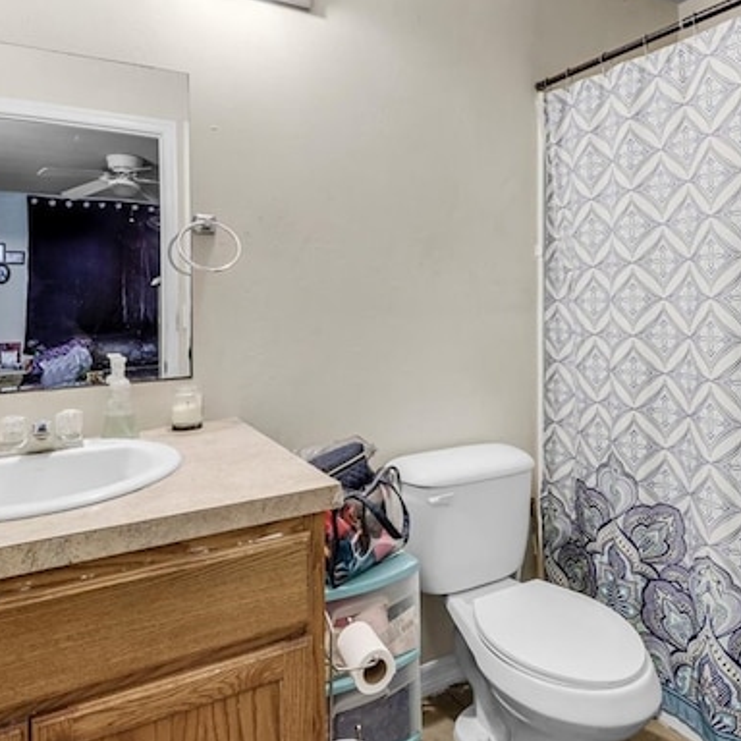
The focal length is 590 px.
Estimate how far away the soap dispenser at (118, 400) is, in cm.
137.1
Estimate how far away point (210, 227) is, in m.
1.518
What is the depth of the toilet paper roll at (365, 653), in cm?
113.3
